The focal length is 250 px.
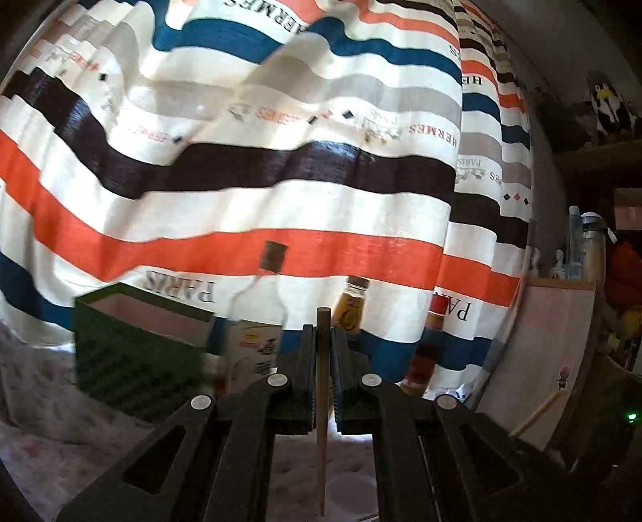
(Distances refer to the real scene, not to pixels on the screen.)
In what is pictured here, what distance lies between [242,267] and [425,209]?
262mm

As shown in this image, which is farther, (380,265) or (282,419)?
(380,265)

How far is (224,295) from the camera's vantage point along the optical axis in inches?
12.48

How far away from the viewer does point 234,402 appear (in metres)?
0.068

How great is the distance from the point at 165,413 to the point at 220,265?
21.3cm

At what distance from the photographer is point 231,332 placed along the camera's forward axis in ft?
0.887

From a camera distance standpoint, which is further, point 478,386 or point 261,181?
point 478,386

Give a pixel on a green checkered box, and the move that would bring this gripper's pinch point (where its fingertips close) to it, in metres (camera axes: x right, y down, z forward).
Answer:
(137, 361), offset (-0.196, 0.065, 0.068)

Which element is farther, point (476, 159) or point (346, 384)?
point (476, 159)

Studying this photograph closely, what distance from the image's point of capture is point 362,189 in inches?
13.57

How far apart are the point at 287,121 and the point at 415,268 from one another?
0.927 feet

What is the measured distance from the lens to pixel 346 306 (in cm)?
34.2

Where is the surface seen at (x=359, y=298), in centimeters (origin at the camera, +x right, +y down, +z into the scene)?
(5.7, 4.3, 34.4)

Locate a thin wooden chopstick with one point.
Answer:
(322,421)

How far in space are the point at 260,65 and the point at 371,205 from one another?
0.263 m

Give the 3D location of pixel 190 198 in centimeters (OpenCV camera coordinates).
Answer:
(-16.1, -8.7, 26.9)

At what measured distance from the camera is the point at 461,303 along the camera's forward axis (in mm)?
392

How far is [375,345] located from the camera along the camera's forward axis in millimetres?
329

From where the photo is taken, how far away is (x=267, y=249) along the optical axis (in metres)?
0.288
